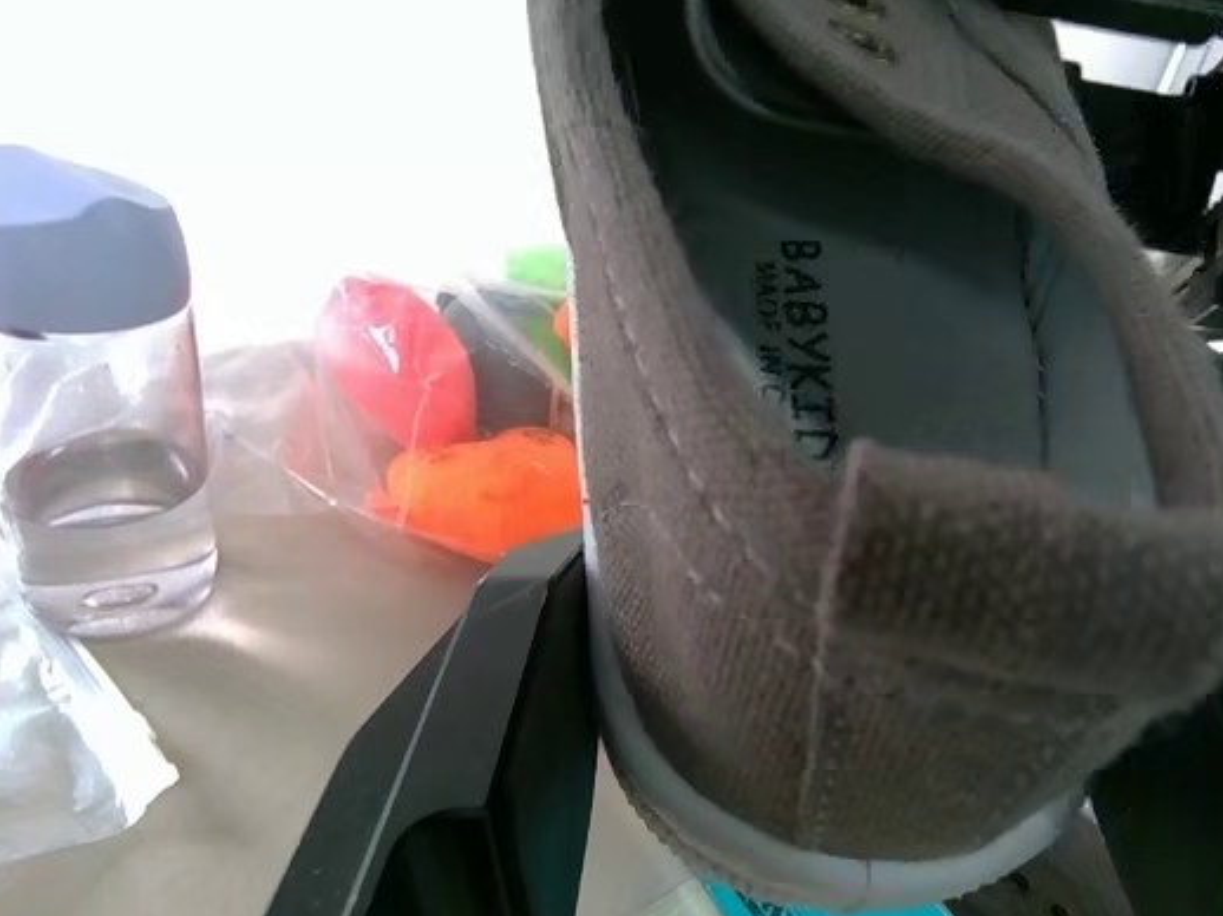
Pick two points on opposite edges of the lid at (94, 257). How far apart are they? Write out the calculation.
Real size ≈ 4.0 cm
Endpoints: (94, 171), (94, 331)
Apparent size = 331 - 171 = 160 px
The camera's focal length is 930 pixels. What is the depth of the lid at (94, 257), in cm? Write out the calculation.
Depth = focal length * real size / apparent size = 930 * 4.0 / 160 = 23.2 cm
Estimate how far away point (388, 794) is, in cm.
6.3
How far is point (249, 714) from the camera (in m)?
0.30
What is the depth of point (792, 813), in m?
0.07
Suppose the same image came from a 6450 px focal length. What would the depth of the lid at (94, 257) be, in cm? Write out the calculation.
Depth = focal length * real size / apparent size = 6450 * 4.0 / 160 = 161.2 cm
